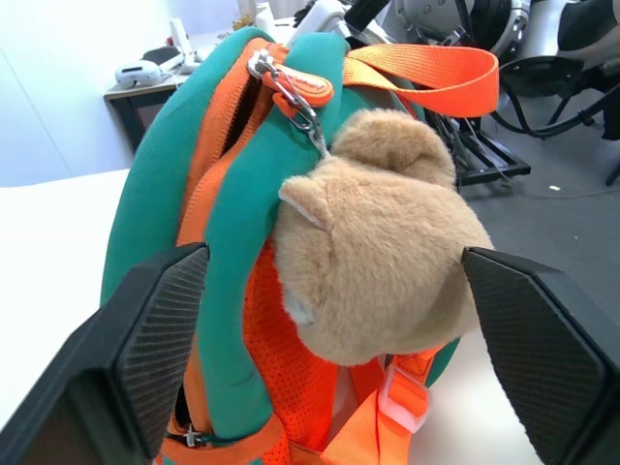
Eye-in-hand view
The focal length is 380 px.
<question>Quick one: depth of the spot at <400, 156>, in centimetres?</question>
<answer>12.9 cm.</answer>
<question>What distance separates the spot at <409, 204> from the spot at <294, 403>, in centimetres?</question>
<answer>10.9 cm.</answer>
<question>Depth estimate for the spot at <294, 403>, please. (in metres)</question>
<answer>0.170 m.</answer>
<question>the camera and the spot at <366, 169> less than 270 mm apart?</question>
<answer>Yes.</answer>
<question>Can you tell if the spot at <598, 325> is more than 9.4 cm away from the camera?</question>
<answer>No.</answer>
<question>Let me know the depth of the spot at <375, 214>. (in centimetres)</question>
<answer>10.9 cm.</answer>
